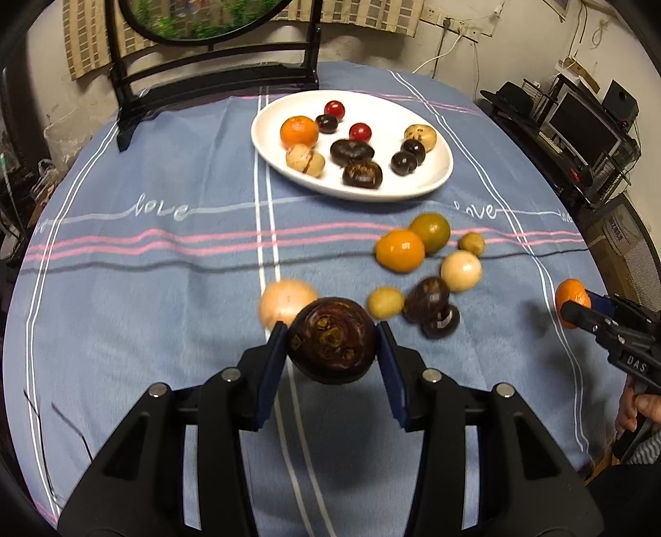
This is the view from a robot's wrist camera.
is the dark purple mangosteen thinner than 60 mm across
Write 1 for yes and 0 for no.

1

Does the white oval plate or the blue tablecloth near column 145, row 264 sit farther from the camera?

The white oval plate.

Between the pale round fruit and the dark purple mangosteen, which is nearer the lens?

The dark purple mangosteen.

